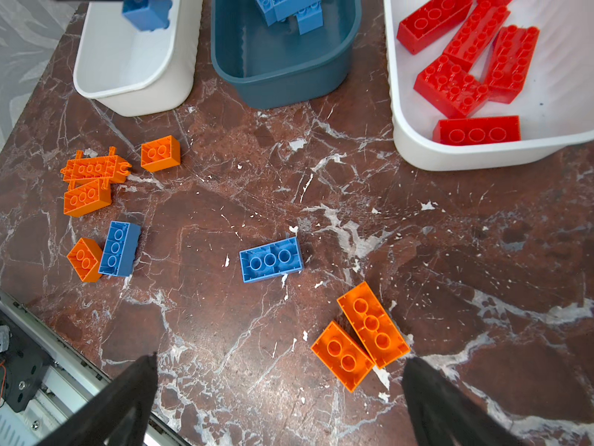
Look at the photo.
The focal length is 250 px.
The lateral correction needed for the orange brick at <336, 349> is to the right.
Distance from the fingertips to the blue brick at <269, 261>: 7.0 inches.
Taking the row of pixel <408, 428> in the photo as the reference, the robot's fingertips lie above it.
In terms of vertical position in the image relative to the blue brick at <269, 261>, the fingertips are further down.
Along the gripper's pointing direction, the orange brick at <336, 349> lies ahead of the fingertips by 3.9 inches.
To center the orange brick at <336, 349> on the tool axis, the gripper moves 2.3 inches right and 4.5 inches down.
